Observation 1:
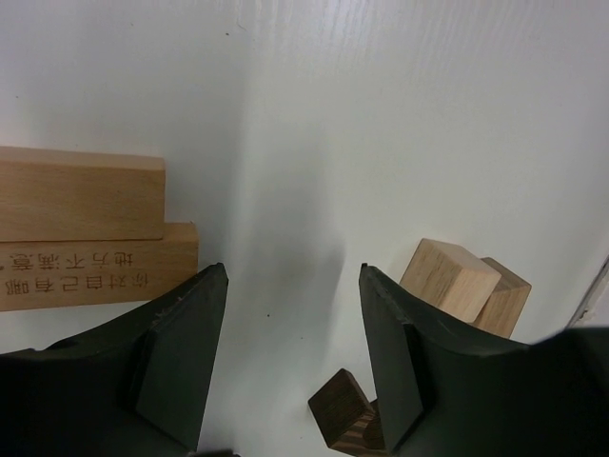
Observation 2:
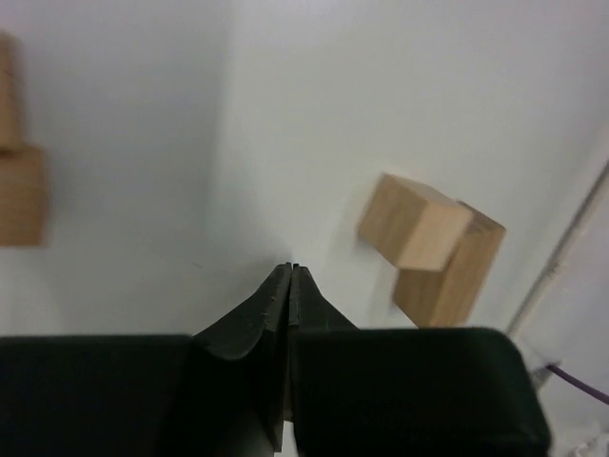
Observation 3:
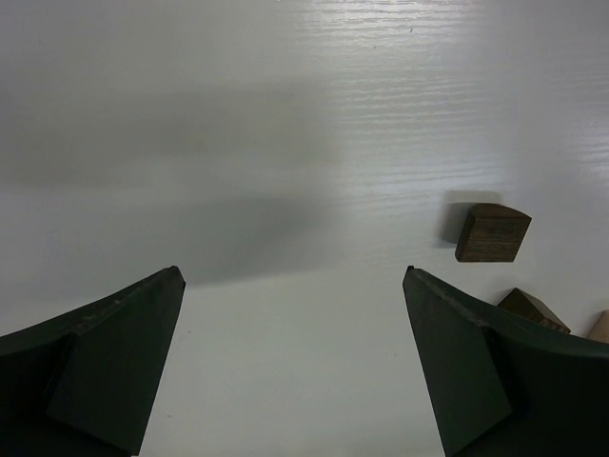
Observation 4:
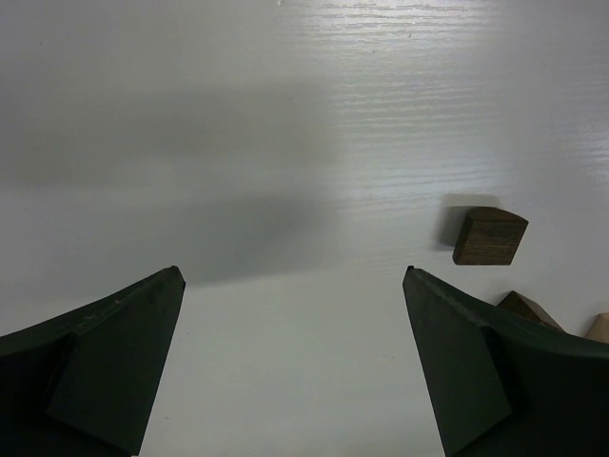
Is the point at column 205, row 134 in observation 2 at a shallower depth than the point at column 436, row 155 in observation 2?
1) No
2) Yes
2)
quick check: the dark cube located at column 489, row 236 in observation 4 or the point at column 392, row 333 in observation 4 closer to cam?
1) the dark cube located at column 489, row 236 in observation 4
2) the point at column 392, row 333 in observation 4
1)
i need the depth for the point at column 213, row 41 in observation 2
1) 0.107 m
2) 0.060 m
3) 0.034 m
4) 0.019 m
1)
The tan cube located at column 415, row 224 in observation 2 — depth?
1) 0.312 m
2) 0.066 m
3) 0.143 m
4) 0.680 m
3)
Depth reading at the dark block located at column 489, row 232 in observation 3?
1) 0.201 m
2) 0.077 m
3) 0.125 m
1)
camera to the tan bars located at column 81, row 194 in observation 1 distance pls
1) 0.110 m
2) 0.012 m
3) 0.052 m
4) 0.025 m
1)
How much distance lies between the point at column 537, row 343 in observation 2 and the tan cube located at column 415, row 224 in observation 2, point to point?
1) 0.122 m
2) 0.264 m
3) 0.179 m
2)
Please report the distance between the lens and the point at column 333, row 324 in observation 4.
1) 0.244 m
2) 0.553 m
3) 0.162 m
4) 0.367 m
1)
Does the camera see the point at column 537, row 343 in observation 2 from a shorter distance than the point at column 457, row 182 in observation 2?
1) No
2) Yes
1)
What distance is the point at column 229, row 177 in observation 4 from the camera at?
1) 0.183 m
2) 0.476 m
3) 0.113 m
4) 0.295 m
1)
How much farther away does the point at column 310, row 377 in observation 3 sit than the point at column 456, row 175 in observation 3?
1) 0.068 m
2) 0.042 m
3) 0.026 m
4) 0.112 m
1)
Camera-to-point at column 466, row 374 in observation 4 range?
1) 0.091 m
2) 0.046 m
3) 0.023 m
1)
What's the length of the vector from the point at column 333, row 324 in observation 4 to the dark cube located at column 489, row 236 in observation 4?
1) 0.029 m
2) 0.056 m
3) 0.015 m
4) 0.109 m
4)
